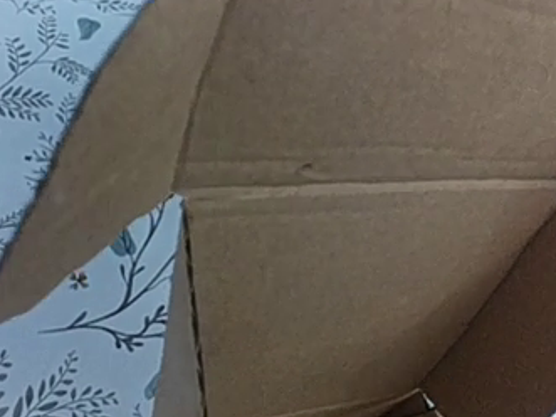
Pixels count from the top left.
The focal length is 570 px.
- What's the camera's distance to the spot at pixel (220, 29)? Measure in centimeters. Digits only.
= 6.9
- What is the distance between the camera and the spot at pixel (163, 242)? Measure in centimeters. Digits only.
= 30.9
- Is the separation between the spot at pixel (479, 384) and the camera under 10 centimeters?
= no
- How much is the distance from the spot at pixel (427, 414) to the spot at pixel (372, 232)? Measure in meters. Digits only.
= 0.114
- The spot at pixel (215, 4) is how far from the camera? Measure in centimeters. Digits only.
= 6.6
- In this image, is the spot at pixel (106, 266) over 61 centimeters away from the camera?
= no
